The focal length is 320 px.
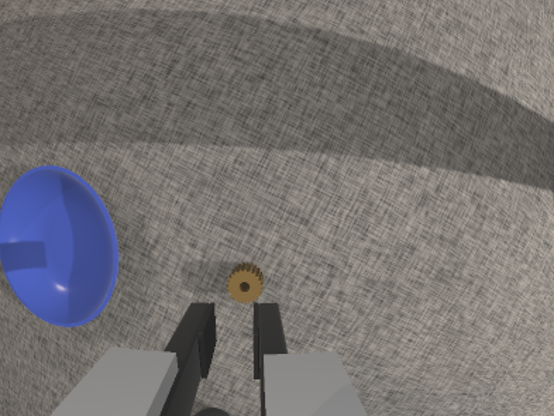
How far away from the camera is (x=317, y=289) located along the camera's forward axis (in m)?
0.234

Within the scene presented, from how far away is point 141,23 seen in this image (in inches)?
8.66

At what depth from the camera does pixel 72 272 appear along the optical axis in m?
0.227

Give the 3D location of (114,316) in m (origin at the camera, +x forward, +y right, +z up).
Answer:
(0.234, -0.134, -0.090)

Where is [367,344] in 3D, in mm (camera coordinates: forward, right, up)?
(237, 73, -110)

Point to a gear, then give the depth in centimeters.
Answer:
[248, 277], 20.9 centimeters

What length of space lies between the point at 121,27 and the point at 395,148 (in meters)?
0.244

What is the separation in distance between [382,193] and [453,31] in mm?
162

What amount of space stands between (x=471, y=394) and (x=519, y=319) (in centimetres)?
8.8

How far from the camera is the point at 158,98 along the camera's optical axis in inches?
8.83

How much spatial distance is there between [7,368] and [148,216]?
26.6 cm

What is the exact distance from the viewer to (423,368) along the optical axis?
9.44 inches

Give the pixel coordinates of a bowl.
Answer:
(58, 246)

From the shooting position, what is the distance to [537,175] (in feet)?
0.759

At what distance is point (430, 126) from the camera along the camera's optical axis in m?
0.228

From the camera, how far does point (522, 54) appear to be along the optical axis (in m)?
0.224
